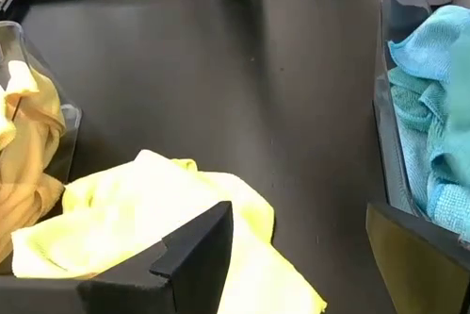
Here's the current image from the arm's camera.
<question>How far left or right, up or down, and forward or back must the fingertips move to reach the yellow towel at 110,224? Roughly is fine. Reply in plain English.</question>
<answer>Measured from the fingertips in the gripper frame, the yellow towel at 110,224 lies 5in to the left, 3in down and 4in forward.</answer>
